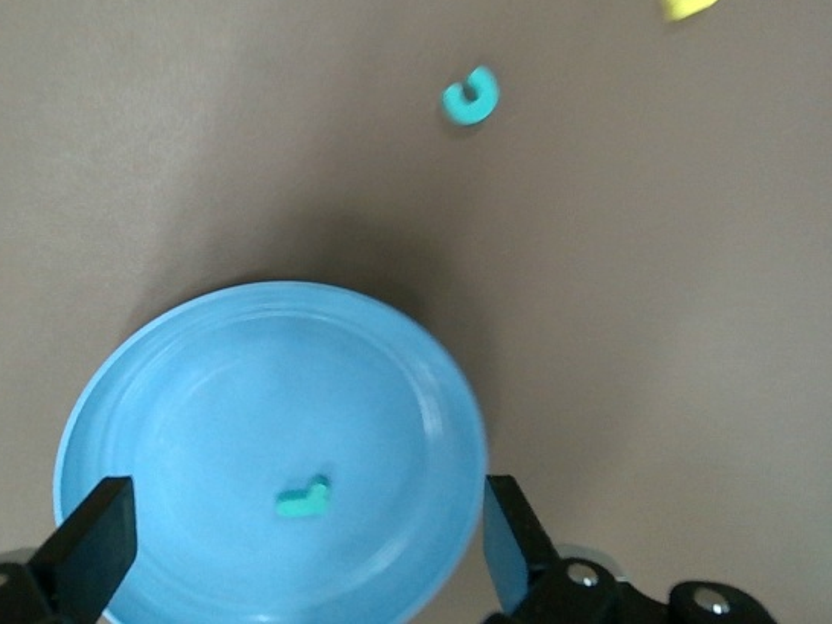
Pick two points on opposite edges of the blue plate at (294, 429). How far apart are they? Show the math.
Actual size ~ 19.4 cm
Edges: (58, 453), (485, 453)
Size in the image = 485 - 58 = 427 px
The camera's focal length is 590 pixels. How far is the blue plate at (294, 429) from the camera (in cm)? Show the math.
Depth = focal length * actual size / size in the image = 590 * 19.4 / 427 = 26.8 cm
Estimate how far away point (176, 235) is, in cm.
26.9
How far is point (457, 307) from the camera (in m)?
0.30
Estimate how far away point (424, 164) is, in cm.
28.3
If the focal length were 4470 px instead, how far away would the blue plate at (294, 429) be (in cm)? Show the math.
Depth = focal length * actual size / size in the image = 4470 * 19.4 / 427 = 203.1 cm
